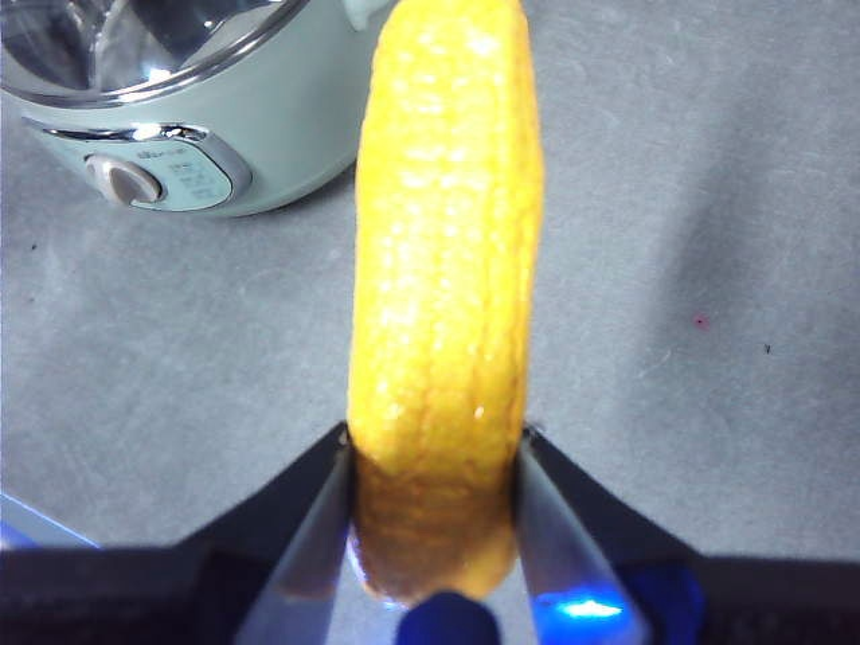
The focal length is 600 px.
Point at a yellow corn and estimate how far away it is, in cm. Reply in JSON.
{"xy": [444, 269], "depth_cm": 10.7}
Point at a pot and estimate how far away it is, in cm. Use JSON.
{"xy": [176, 121], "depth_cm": 29.8}
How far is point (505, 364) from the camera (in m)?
0.11
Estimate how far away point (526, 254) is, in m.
0.11
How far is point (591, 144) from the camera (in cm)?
38.9
